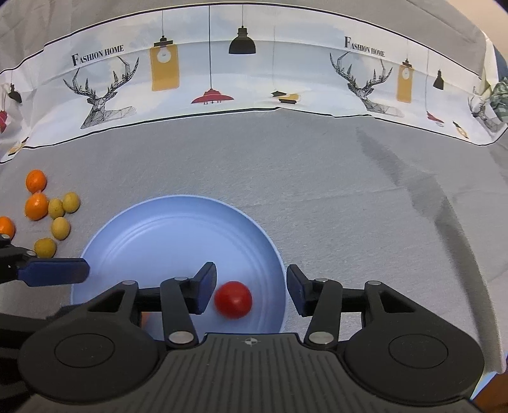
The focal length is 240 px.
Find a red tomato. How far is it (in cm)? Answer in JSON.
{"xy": [233, 299], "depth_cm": 17.9}
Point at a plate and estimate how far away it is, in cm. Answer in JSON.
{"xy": [161, 238], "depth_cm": 23.2}
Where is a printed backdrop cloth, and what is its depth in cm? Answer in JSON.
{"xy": [360, 142], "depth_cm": 35.6}
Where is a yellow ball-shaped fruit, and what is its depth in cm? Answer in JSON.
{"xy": [60, 227], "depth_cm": 21.8}
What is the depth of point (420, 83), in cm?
48.8
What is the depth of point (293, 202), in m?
0.282
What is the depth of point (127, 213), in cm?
22.6
